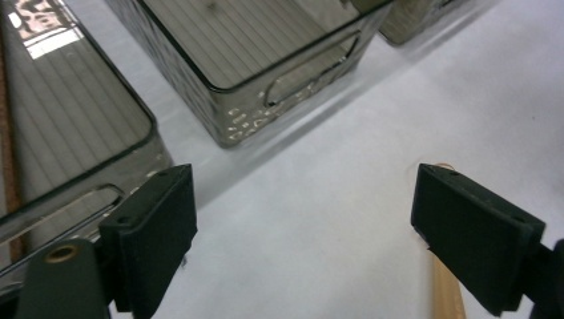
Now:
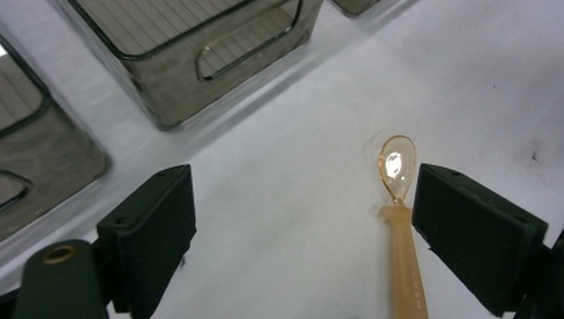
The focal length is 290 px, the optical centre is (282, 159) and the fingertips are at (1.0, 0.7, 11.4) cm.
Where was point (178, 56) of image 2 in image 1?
[256, 88]
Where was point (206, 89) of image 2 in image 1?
[268, 113]
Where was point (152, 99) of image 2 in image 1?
[224, 122]
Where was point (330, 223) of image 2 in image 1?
[374, 243]
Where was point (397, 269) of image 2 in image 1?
[439, 291]
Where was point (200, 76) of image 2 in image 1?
[266, 102]
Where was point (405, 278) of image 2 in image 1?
[446, 299]
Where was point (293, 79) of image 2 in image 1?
[341, 104]
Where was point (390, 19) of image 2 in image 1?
[432, 49]
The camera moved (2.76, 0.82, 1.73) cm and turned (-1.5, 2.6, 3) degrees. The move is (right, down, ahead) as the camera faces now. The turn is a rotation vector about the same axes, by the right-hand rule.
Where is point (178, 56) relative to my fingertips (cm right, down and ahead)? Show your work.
Same point in image 1: (256, 88)
Lens distortion: small
Without the rotation = (256, 88) rotated by (1.5, -2.6, -3) degrees = (239, 81)
Parallax in x = 239 - 178 = 61 px
Pixels from centre = 239 - 282 = -43 px
Depth = (focal length * move right - pixels from centre * move ahead) / parallax = (290 * 2.76 - (-43) * 1.73) / 61 = (800.4 - (-74.39)) / 61 = 874.79 / 61 = 14.3 cm
Right of the camera = (x - centre x) * depth / focal length = (178 - 282) * 14.3 / 290 = -5.1 cm
Down from the camera = (y - centre y) * depth / focal length = (56 - 159) * 14.3 / 290 = -5.1 cm
From the fingertips = (right, down, depth) - fingertips = (-5.1, -5.1, 14.3) - (1.0, 0.7, 11.4) = (-6.1, -5.8, 2.9) cm
Between the fingers? no
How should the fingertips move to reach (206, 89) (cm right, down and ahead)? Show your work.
Same point in image 1: (268, 113)
Lens distortion: small
Without the rotation = (268, 113) rotated by (1.5, -2.6, -3) degrees = (252, 106)
Parallax in x = 252 - 206 = 46 px
Pixels from centre = 252 - 282 = -30 px
Depth = (focal length * move right - pixels from centre * move ahead) / parallax = (290 * 2.76 - (-30) * 1.73) / 46 = (800.4 - (-51.9)) / 46 = 852.3 / 46 = 18.5 cm
Right of the camera = (x - centre x) * depth / focal length = (206 - 282) * 18.5 / 290 = -4.8 cm
Down from the camera = (y - centre y) * depth / focal length = (89 - 159) * 18.5 / 290 = -4.5 cm
From the fingertips = (right, down, depth) - fingertips = (-4.8, -4.5, 18.5) - (1.0, 0.7, 11.4) = (-5.8, -5.2, 7.1) cm
Between the fingers? no
